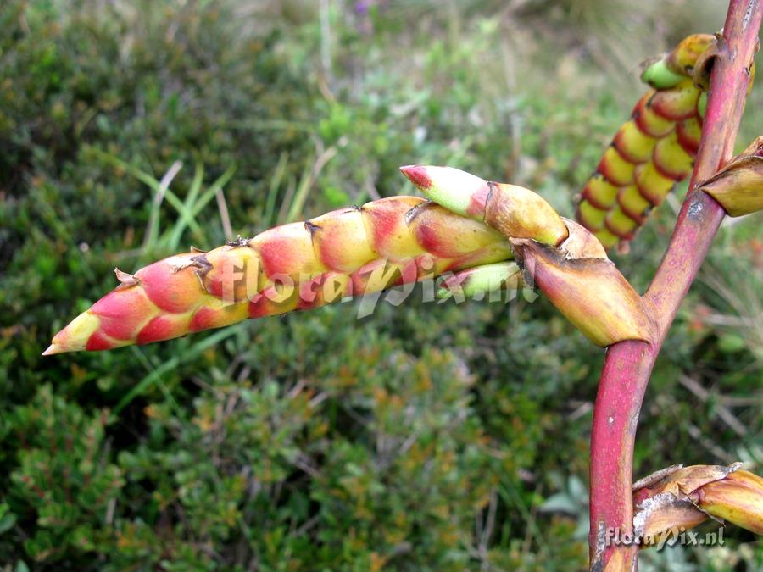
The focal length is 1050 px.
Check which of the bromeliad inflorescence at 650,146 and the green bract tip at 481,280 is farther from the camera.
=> The bromeliad inflorescence, by depth.
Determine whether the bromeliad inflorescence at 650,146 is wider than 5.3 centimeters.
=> Nope.
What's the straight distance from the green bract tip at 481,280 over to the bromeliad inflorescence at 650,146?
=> That's roughly 13.6 centimeters.
